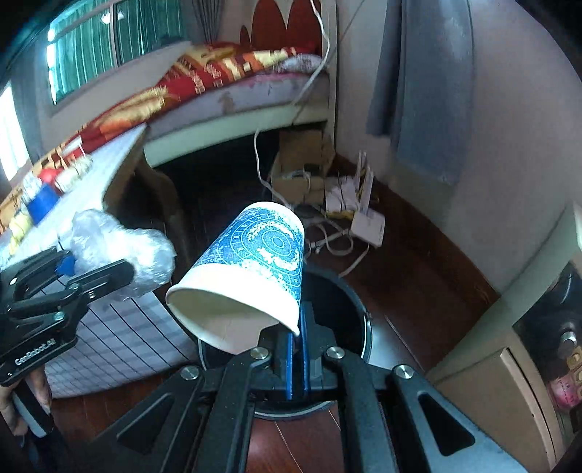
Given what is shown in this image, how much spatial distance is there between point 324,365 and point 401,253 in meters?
0.690

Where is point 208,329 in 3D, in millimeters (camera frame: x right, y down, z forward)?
(-53, 49, 128)

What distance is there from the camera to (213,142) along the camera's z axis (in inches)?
28.43

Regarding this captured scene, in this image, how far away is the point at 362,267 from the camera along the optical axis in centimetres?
64.6

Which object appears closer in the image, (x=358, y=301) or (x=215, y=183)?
(x=358, y=301)

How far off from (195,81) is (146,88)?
1468mm

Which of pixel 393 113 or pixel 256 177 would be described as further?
pixel 256 177

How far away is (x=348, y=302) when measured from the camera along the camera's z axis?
1.057ft

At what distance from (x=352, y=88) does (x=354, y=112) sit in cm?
10.5

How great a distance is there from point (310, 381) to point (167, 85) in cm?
86.6

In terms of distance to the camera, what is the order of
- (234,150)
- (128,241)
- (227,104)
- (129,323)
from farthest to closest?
(234,150)
(227,104)
(129,323)
(128,241)

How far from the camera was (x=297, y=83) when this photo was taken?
678 mm

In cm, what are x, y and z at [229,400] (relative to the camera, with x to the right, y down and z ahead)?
(-1.9, 4.4, 5.4)

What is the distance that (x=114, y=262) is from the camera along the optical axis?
11.1 cm

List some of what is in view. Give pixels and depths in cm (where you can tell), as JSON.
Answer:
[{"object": "blue-patterned paper cup", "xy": [258, 269], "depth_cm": 9.9}, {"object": "blue cup", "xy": [42, 202]}, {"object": "bin", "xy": [349, 302], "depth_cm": 32.0}]

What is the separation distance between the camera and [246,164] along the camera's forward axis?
1057 millimetres

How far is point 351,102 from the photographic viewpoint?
2.436 ft

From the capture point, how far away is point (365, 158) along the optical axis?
816 mm
